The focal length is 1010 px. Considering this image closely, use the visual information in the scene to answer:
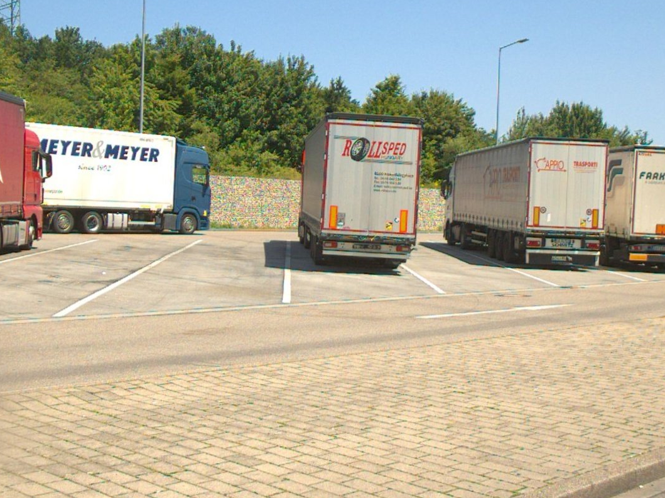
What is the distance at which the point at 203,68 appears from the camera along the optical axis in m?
56.3

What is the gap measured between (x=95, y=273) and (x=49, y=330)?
378 inches

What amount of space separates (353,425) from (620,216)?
29068 millimetres

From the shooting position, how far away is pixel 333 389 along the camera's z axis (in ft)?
27.4

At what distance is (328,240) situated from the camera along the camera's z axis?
28.6 m

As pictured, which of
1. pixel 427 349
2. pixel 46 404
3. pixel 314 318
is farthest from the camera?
pixel 314 318

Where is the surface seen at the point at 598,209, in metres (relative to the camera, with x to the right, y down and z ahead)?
(8.45, -1.22, 32.42)

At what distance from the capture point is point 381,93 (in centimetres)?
6983

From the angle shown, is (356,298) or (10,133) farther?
(10,133)

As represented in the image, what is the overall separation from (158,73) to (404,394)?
4873 cm

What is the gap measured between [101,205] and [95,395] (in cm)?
3409

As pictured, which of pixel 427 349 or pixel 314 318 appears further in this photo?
pixel 314 318

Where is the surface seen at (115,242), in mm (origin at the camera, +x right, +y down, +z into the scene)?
(-7688, -232, 35844)

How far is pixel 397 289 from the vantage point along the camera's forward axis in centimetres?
2296

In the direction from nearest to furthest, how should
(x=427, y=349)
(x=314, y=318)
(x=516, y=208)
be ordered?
(x=427, y=349), (x=314, y=318), (x=516, y=208)

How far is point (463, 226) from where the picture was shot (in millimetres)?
43347

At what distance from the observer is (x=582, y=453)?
6.53 m

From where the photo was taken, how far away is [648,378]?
375 inches

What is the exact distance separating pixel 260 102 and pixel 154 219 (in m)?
16.7

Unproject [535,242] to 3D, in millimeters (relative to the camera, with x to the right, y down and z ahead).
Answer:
(6492, -198, 32553)

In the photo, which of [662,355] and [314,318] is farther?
[314,318]

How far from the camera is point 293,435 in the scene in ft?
22.0

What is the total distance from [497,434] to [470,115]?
67895 millimetres
